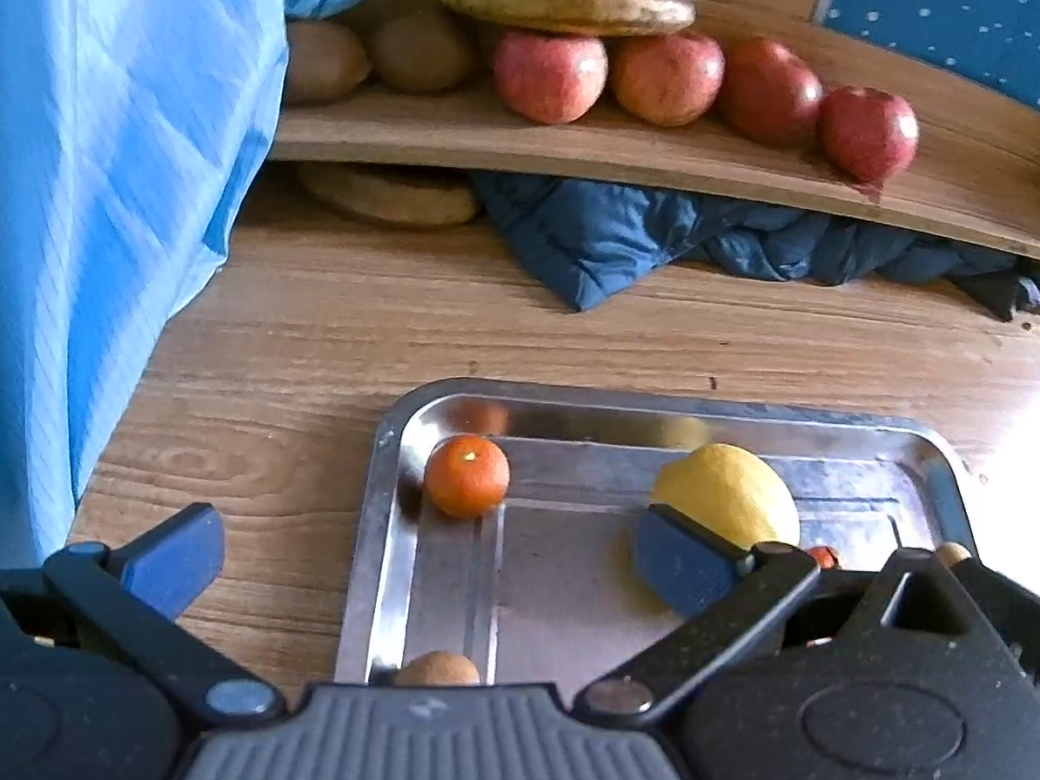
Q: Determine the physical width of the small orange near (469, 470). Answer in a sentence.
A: My estimate is 33 millimetres.
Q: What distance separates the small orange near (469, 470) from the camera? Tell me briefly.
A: Estimated at 243 millimetres.
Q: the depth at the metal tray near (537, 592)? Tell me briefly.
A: Estimated at 234 millimetres.
